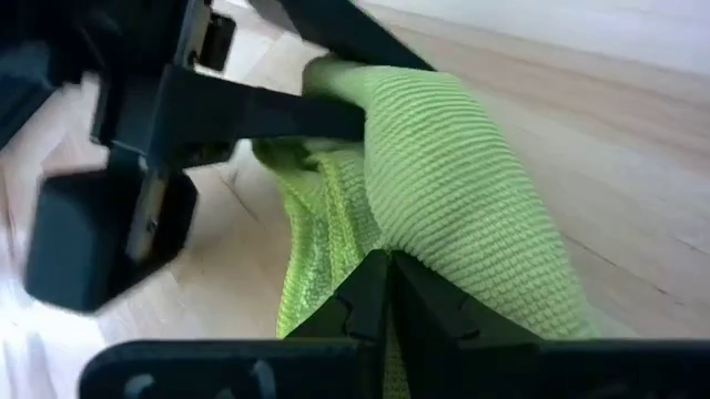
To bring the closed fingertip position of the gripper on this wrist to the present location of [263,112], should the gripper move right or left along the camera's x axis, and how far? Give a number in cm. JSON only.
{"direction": "left", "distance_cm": 3.9}

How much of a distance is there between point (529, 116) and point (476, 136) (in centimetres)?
3.9

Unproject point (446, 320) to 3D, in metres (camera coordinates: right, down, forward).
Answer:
(0.016, 0.021, 0.064)

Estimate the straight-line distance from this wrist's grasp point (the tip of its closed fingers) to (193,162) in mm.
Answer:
70

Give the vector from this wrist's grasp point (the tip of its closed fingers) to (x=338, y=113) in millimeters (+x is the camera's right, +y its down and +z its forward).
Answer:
(-16, -48, 7)

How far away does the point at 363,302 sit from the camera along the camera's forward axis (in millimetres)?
71

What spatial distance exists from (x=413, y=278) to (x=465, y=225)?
0.019 m

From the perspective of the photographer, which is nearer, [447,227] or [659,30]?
[447,227]

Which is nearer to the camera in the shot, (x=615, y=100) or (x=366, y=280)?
(x=366, y=280)

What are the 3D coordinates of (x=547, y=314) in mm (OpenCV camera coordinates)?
(42, 25, 80)

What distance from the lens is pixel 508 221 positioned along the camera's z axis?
8.7 centimetres

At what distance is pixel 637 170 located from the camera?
0.337 feet

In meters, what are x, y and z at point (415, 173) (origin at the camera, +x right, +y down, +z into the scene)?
(0.015, -0.008, 0.091)

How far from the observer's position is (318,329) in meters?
0.060

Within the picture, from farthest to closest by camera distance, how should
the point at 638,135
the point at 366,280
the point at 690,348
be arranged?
1. the point at 638,135
2. the point at 366,280
3. the point at 690,348

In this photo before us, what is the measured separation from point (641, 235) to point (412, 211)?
0.065 metres

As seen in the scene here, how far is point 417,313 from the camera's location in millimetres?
75

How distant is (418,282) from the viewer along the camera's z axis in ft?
0.266

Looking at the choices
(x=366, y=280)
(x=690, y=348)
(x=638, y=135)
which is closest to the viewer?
(x=690, y=348)

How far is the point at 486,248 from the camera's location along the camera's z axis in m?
0.085

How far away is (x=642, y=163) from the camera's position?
0.102m

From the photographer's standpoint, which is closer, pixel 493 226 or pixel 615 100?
pixel 493 226

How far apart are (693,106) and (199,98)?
14.2 cm

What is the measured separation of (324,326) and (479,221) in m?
0.047

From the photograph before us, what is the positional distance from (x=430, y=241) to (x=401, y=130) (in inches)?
1.22

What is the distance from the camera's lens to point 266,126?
11.1 centimetres
